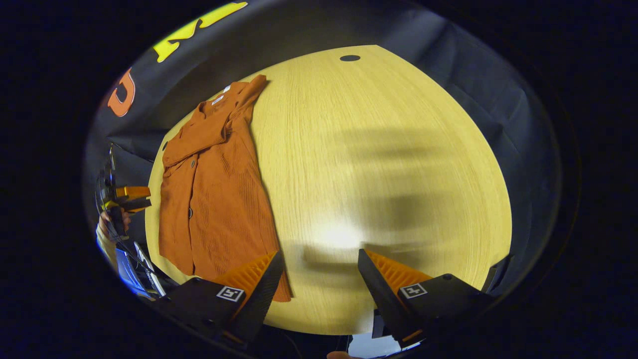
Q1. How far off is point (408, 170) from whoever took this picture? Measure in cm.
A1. Around 18.0 centimetres.

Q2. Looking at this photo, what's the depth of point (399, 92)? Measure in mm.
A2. It's roughly 222 millimetres from the lens.

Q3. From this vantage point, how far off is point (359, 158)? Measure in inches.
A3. Looks like 8.0 inches.

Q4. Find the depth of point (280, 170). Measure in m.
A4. 0.234 metres from the camera.

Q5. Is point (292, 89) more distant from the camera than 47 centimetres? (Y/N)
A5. N

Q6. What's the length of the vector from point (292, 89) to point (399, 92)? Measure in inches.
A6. It's about 9.1 inches.

